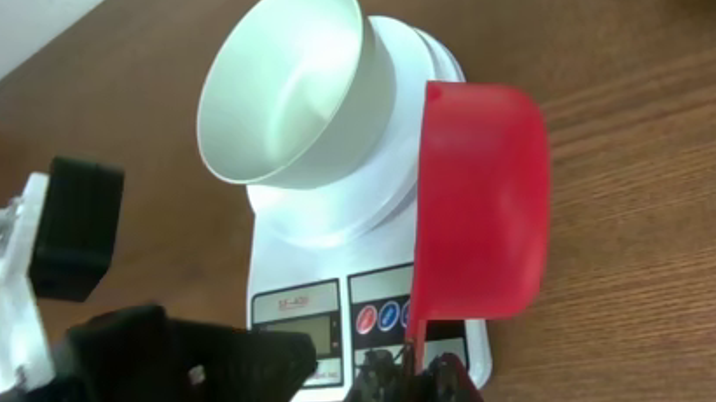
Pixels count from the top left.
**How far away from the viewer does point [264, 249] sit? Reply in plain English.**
Point [264, 249] is at a depth of 35.7 cm.

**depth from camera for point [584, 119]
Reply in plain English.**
The z-distance from the camera to point [584, 119] is 27.2 cm.

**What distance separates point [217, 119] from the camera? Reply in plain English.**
The distance from the camera to point [217, 119] comes out to 33.6 cm.

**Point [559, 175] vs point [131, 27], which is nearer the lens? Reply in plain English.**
Looking at point [559, 175] and point [131, 27], what sits nearer the lens is point [559, 175].

